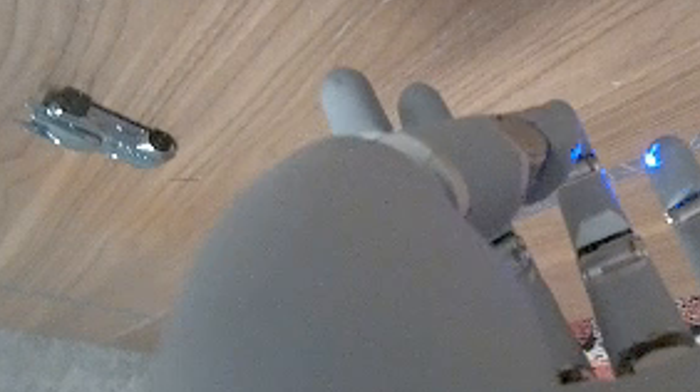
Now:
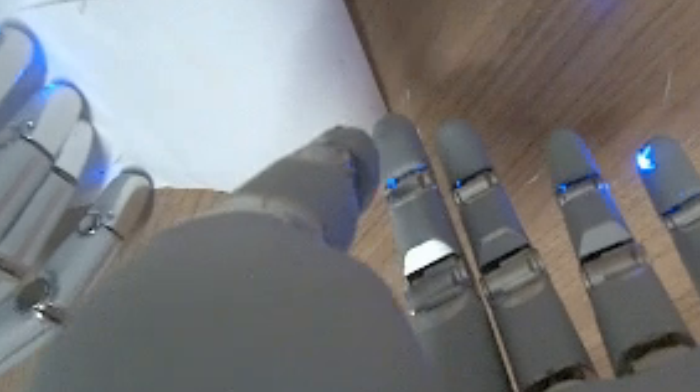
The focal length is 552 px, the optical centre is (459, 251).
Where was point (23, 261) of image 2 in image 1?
out of view
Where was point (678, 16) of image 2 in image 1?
out of view
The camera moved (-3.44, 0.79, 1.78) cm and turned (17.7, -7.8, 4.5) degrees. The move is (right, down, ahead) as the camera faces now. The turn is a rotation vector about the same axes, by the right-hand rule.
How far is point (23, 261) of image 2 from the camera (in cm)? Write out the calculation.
Same point in image 1: out of view, so can't triangulate
Depth by eye: about 18.7 cm
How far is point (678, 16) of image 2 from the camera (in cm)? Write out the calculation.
Same point in image 1: out of view, so can't triangulate
Depth by eye: about 19.0 cm
